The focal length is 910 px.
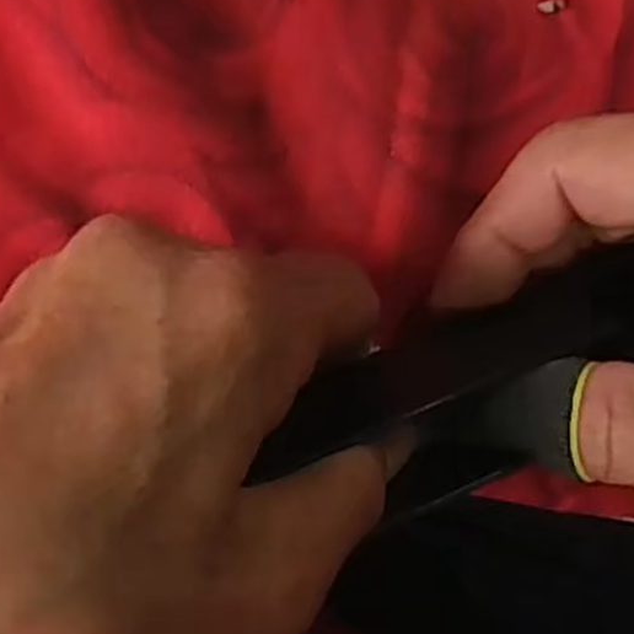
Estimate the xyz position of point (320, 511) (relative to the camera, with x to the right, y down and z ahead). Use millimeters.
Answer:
(0, 35, 159)

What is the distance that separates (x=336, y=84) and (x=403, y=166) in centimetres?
2.5

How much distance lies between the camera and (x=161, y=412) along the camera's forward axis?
0.135 m

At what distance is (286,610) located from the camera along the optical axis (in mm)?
142

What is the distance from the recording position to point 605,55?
242mm

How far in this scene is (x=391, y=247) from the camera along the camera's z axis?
225mm

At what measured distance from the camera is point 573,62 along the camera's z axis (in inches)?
9.48

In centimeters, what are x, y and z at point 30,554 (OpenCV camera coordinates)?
(-3.9, 3.3, 11.8)

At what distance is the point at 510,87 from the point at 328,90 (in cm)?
4.5

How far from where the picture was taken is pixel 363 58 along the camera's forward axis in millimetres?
226

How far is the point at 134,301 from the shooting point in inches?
5.74

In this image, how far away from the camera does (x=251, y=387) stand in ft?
0.475

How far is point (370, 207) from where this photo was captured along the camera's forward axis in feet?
0.742

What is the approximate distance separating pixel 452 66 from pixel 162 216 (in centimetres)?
8.0

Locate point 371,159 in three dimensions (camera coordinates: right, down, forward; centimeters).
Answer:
(1.2, -3.7, 22.6)
